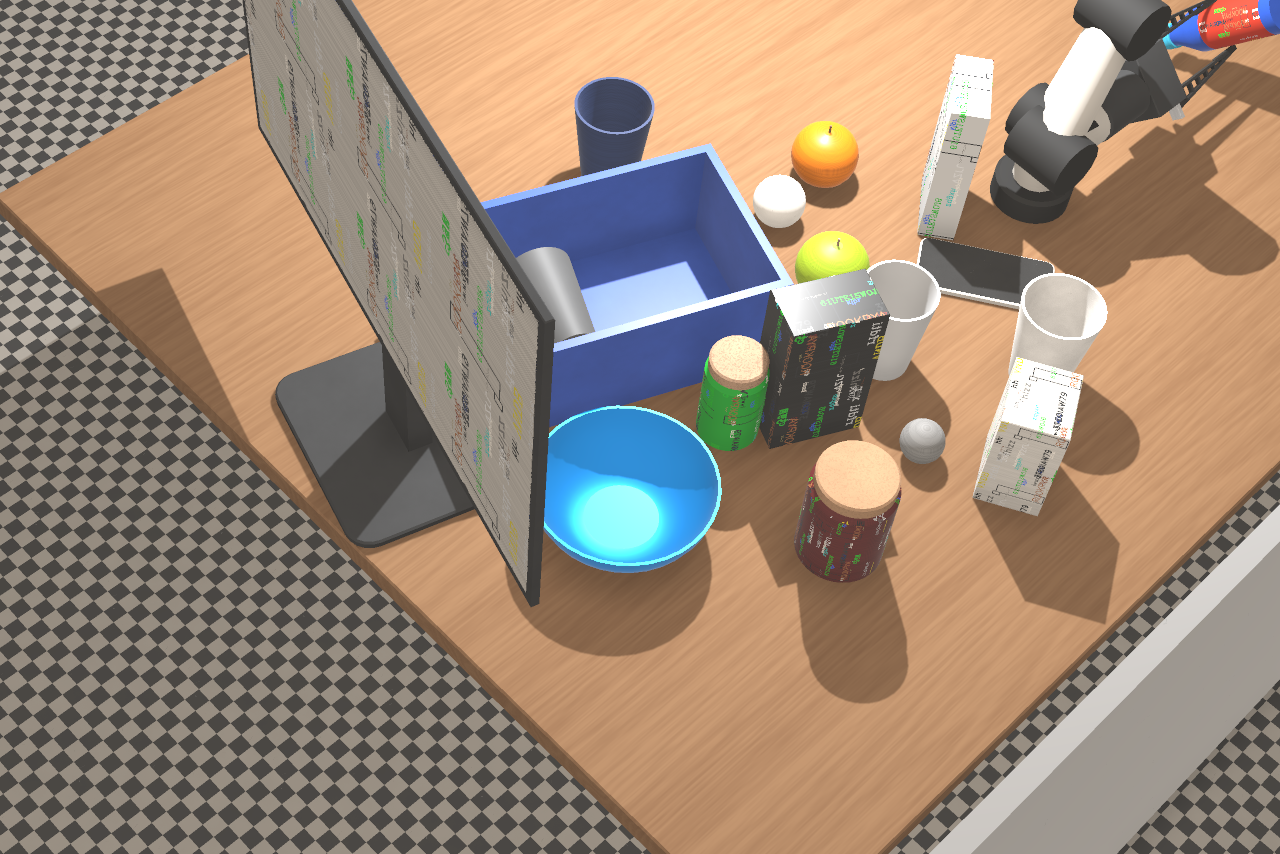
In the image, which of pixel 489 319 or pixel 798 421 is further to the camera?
pixel 798 421

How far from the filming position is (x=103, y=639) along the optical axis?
2.418m

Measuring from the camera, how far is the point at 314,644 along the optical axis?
243.5 cm

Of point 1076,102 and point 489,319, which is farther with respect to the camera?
point 1076,102

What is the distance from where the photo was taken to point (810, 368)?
5.909 feet

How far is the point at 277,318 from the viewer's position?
6.385 ft

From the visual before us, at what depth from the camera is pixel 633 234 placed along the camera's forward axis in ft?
6.629

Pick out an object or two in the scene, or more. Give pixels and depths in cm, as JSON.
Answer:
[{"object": "ball", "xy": [779, 201], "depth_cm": 202.4}]

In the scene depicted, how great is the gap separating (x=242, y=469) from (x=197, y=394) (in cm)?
71.1

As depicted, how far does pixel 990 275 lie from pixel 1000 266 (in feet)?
0.060

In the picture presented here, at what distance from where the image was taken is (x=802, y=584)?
180.4 cm

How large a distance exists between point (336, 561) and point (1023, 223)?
999 mm

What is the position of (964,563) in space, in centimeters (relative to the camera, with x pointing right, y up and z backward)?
(31.0, -13.1, -183.1)

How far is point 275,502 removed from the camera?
2.557m

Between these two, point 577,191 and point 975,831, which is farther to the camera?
point 577,191

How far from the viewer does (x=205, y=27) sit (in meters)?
3.077

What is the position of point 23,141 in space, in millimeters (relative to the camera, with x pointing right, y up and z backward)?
(-936, 433, -2905)

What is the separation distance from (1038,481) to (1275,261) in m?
0.472
